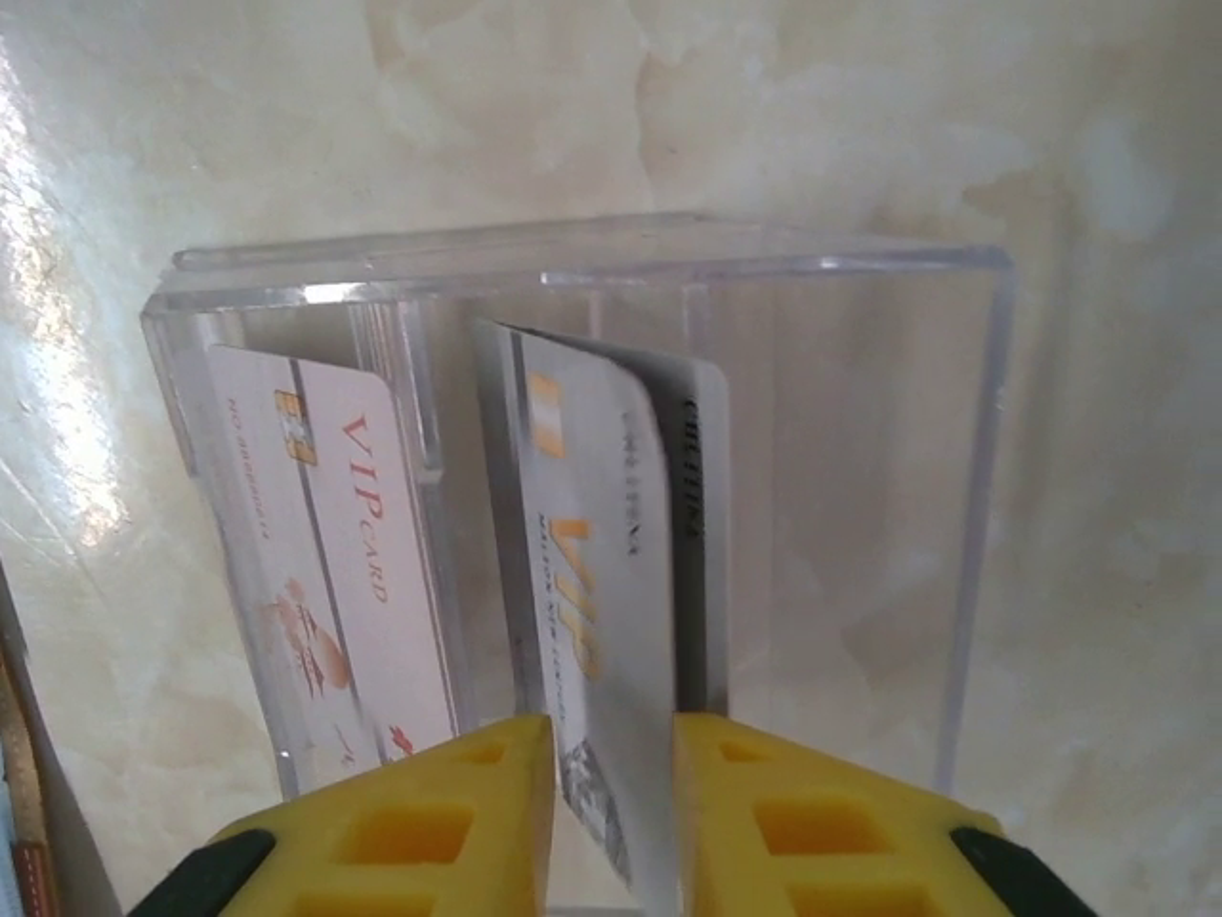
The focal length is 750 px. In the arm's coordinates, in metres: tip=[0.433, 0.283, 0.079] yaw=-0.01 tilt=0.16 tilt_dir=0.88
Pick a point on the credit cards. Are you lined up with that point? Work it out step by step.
Credit cards: at (604, 554)
Spot straight below the gripper: (609, 708)
Offset right in the image ≈ 0.001 m
Offset up in the image ≈ 0.021 m
Image right, in the arm's axes = (cos(yaw), sin(yaw)) = (cos(-0.01), sin(-0.01)) = (1.000, -0.010)
Image up, in the arm's axes = (-sin(yaw), cos(yaw)) = (0.010, 1.000)
Move = offset right · image right + offset up · image up = 0.001 · (1.000, -0.010) + 0.021 · (0.010, 1.000) = (0.001, 0.021) m
New position = tip + move = (0.433, 0.283) + (0.001, 0.021) = (0.434, 0.304) m
Length of the move = √(0.001² + 0.021²) = 0.021 m
Lined up (within 0.02 m)? 0.021 ≥ 0.02, so no
